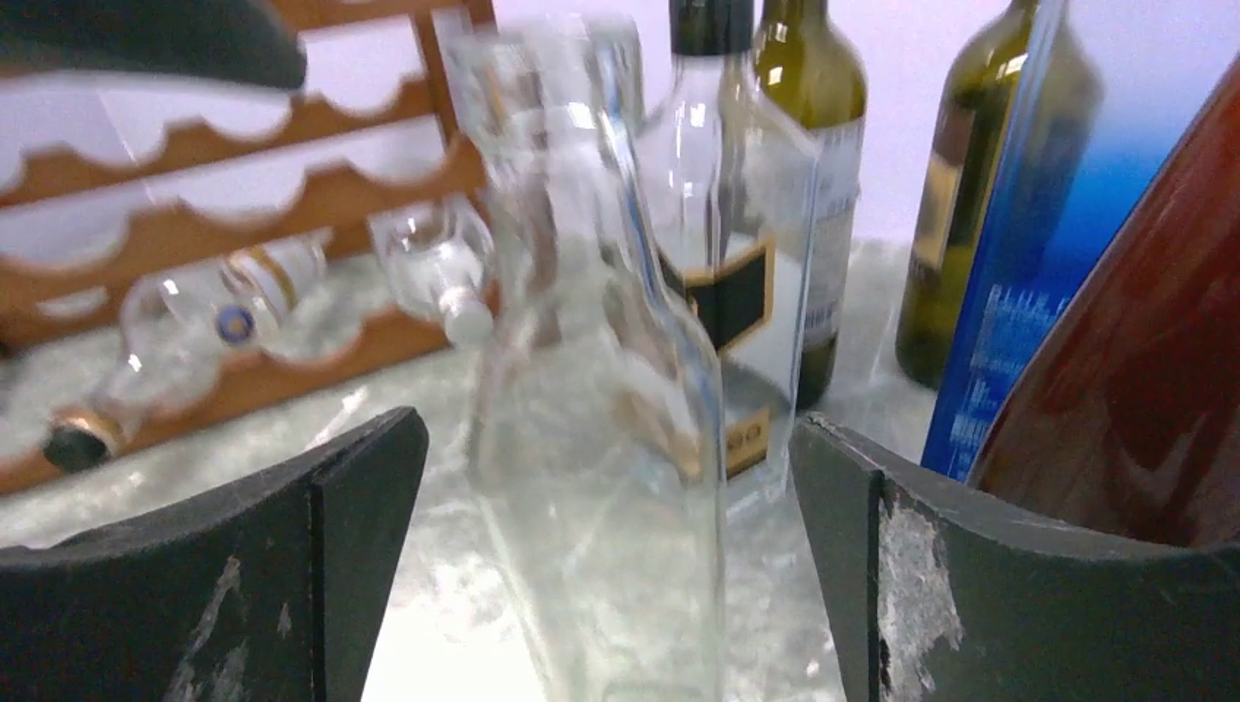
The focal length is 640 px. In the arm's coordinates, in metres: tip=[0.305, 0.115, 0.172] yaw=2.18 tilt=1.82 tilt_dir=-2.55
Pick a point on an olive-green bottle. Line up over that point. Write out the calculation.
Olive-green bottle: at (978, 91)
Where the gripper would land: below the picture
Offset right in the picture ≈ 0.173 m
Offset up in the picture ≈ 0.210 m
Picture right, in the arm's axes = (cos(yaw), sin(yaw)) = (cos(2.18), sin(2.18)) = (-0.572, 0.820)
Picture up, in the arm's axes = (-sin(yaw), cos(yaw)) = (-0.820, -0.572)
Move = offset right × picture right + offset up × picture up = 0.173 × (-0.572, 0.820) + 0.210 × (-0.820, -0.572) = (-0.271, 0.022) m
New position = tip + move = (0.305, 0.115) + (-0.271, 0.022) = (0.034, 0.137) m
Distance to move = √((-0.271)² + 0.022²) = 0.272 m
Lined up to begin with (within 0.02 m)? 0.272 ≥ 0.02, so no
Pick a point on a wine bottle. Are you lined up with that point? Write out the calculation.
Wine bottle: at (807, 66)
Where the gripper would land: below the picture
Offset right in the picture ≈ 0.086 m
Offset up in the picture ≈ 0.195 m
Picture right, in the arm's axes = (cos(yaw), sin(yaw)) = (cos(2.18), sin(2.18)) = (-0.572, 0.820)
Picture up, in the arm's axes = (-sin(yaw), cos(yaw)) = (-0.820, -0.572)
Move = offset right × picture right + offset up × picture up = 0.086 × (-0.572, 0.820) + 0.195 × (-0.820, -0.572) = (-0.209, -0.041) m
New position = tip + move = (0.305, 0.115) + (-0.209, -0.041) = (0.096, 0.074) m
Distance to move = √((-0.209)² + (-0.041)²) = 0.213 m
Lined up (within 0.02 m)? 0.213 ≥ 0.02, so no
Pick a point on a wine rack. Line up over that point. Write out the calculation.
Wine rack: at (342, 196)
Where the gripper would land: below the picture
Offset right in the picture ≈ -0.181 m
Offset up in the picture ≈ 0.264 m
Picture right, in the arm's axes = (cos(yaw), sin(yaw)) = (cos(2.18), sin(2.18)) = (-0.572, 0.820)
Picture up, in the arm's axes = (-sin(yaw), cos(yaw)) = (-0.820, -0.572)
Move = offset right × picture right + offset up × picture up = -0.181 × (-0.572, 0.820) + 0.264 × (-0.820, -0.572) = (-0.113, -0.299) m
New position = tip + move = (0.305, 0.115) + (-0.113, -0.299) = (0.192, -0.184) m
Distance to move = √((-0.113)² + (-0.299)²) = 0.320 m
Lined up to begin with (within 0.02 m)? 0.320 ≥ 0.02, so no
